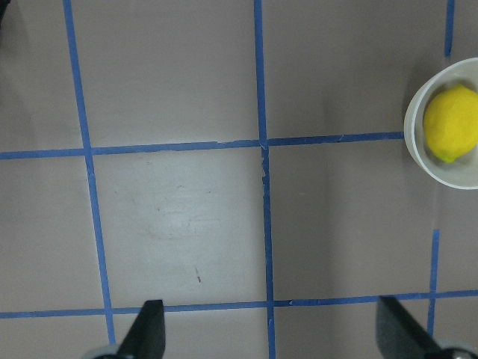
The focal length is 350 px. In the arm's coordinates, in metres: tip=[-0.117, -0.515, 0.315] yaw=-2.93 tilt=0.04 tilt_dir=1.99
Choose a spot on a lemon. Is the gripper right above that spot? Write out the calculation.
Lemon: pixel (450, 120)
Going straight down, the gripper lands at: (249, 188)
Error right in the image: about 0.239 m
Error up in the image: about 0.087 m
Image right, in the arm's axes = (cos(yaw), sin(yaw)) = (cos(-2.93), sin(-2.93)) = (-0.978, -0.210)
Image up, in the arm's axes = (-sin(yaw), cos(yaw)) = (0.210, -0.978)
Move = error right * image right + error up * image up = 0.239 * (-0.978, -0.210) + 0.087 * (0.210, -0.978) = (-0.215, -0.135) m
New position = tip + move = (-0.117, -0.515) + (-0.215, -0.135) = (-0.332, -0.650) m
Distance to move = sqrt((-0.215)^2 + (-0.135)^2) = 0.254 m
Lined up (within 0.02 m)? 0.254 >= 0.02, so no
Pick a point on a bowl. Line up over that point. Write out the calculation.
Bowl: pixel (460, 173)
Going straight down, the gripper lands at: (249, 188)
Error right in the image: about 0.270 m
Error up in the image: about 0.019 m
Image right, in the arm's axes = (cos(yaw), sin(yaw)) = (cos(-2.93), sin(-2.93)) = (-0.978, -0.210)
Image up, in the arm's axes = (-sin(yaw), cos(yaw)) = (0.210, -0.978)
Move = error right * image right + error up * image up = 0.270 * (-0.978, -0.210) + 0.019 * (0.210, -0.978) = (-0.260, -0.075) m
New position = tip + move = (-0.117, -0.515) + (-0.260, -0.075) = (-0.377, -0.590) m
Distance to move = sqrt((-0.260)^2 + (-0.075)^2) = 0.271 m
Lined up to begin with (within 0.02 m)? 0.271 >= 0.02, so no
